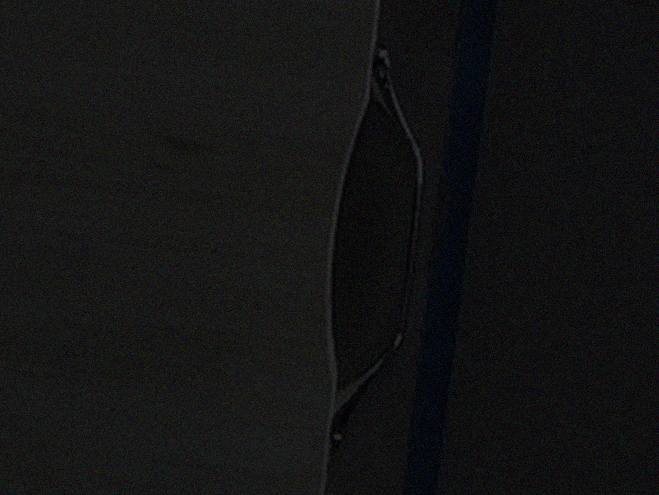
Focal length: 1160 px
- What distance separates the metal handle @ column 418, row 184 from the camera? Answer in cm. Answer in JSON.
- {"answer_cm": 34.7}
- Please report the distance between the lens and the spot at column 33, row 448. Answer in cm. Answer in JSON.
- {"answer_cm": 35.4}
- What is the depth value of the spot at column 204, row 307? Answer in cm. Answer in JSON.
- {"answer_cm": 34.6}
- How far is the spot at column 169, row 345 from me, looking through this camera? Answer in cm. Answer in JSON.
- {"answer_cm": 34.8}
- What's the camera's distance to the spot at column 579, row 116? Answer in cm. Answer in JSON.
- {"answer_cm": 34.3}
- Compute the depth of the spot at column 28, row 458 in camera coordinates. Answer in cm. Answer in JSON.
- {"answer_cm": 35.4}
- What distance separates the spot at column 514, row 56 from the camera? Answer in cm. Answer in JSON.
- {"answer_cm": 34.2}
